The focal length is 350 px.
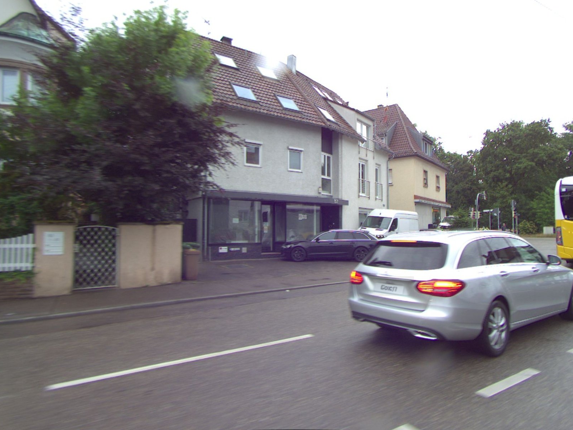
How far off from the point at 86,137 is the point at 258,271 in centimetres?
662

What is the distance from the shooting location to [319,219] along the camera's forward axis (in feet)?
70.5

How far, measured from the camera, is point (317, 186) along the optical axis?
64.3 ft

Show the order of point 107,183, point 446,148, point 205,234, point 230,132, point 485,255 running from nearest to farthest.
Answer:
point 485,255 → point 107,183 → point 230,132 → point 205,234 → point 446,148

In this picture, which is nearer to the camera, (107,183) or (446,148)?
(107,183)

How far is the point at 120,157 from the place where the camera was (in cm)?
853

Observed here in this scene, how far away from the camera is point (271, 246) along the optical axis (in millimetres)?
18930

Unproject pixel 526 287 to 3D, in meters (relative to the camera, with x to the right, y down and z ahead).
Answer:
(3.28, 0.95, 4.69)

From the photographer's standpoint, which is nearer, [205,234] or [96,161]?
[96,161]

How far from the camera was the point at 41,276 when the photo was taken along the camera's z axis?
8.71m

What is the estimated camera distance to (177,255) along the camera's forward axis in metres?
10.6

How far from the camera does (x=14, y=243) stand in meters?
8.53

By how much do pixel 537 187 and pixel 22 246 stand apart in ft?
228

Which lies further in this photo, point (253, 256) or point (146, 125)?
point (253, 256)

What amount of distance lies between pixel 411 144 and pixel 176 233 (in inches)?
1054

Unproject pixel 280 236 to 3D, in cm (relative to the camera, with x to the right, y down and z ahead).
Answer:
(-28, 110, 1880)

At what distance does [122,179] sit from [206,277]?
400cm

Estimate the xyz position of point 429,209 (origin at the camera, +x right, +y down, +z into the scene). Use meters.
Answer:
(14.25, -0.54, 34.67)

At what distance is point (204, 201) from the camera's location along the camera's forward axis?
52.9 ft

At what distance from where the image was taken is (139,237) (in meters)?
9.97

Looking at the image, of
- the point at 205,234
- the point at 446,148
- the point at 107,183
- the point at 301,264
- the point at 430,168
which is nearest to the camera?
the point at 107,183

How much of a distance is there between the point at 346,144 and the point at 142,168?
15.0 meters

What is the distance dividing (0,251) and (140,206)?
408 cm
